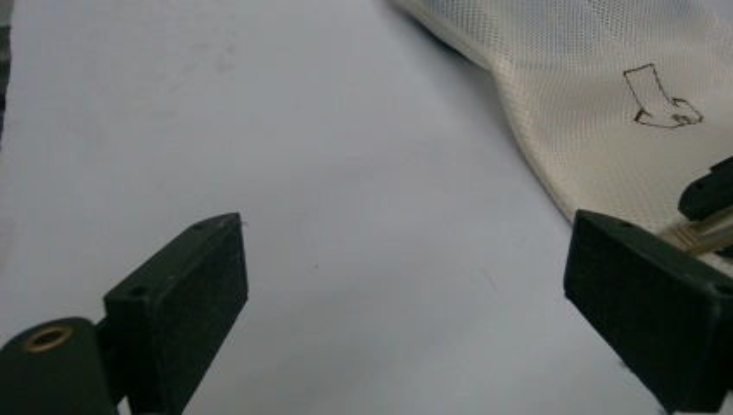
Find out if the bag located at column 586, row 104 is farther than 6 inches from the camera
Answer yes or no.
yes
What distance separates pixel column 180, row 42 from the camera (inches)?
Roughly 10 inches.
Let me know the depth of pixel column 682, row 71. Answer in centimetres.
Somewhere near 31 centimetres.
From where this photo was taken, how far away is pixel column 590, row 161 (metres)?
Depth: 0.23 metres.
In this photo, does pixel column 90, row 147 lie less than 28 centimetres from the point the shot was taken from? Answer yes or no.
yes
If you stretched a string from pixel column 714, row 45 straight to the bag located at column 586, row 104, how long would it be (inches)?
7 inches or so.
